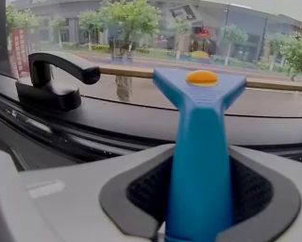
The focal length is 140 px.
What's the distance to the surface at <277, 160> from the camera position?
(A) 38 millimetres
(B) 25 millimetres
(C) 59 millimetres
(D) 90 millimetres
C
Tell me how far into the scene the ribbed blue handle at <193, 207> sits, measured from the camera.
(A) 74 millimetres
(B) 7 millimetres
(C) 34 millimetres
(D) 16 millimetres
A
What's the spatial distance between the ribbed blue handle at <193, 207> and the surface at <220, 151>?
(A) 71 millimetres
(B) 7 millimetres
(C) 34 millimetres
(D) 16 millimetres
C
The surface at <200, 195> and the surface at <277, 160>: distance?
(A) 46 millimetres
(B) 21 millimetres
A
